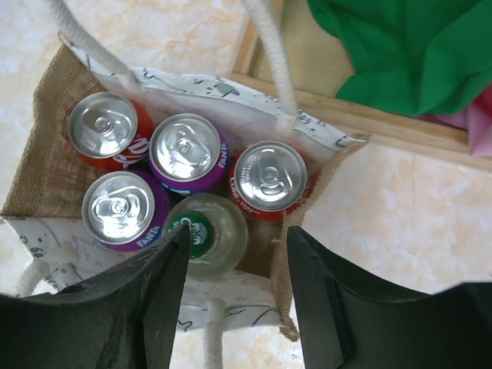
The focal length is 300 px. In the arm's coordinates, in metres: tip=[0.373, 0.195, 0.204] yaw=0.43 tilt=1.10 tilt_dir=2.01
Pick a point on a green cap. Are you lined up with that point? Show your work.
Green cap: at (200, 234)
Spot straight below the gripper: (240, 237)
Error right in the picture ≈ -0.021 m
Error up in the picture ≈ -0.002 m
Picture right, in the arm's axes = (cos(yaw), sin(yaw)) = (cos(0.43), sin(0.43)) = (0.909, 0.417)
Picture up, in the arm's axes = (-sin(yaw), cos(yaw)) = (-0.417, 0.909)
Move = error right · picture right + error up · picture up = -0.021 · (0.909, 0.417) + (-0.002) · (-0.417, 0.909) = (-0.018, -0.011) m
Target = tip + move = (0.373, 0.195) + (-0.018, -0.011) = (0.355, 0.184) m
Length of the move = √((-0.018)² + (-0.011)²) = 0.021 m
Lined up (within 0.02 m)? 0.021 ≥ 0.02, so no
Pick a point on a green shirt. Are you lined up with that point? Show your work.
Green shirt: at (414, 46)
Spot straight below the gripper: (240, 237)
Error right in the picture ≈ 0.163 m
Error up in the picture ≈ 0.180 m
Picture right, in the arm's axes = (cos(yaw), sin(yaw)) = (cos(0.43), sin(0.43)) = (0.909, 0.417)
Picture up, in the arm's axes = (-sin(yaw), cos(yaw)) = (-0.417, 0.909)
Move = error right · picture right + error up · picture up = 0.163 · (0.909, 0.417) + 0.180 · (-0.417, 0.909) = (0.073, 0.232) m
Target = tip + move = (0.373, 0.195) + (0.073, 0.232) = (0.446, 0.427) m
Length of the move = √(0.073² + 0.232²) = 0.243 m
Lined up (within 0.02 m)? 0.243 ≥ 0.02, so no
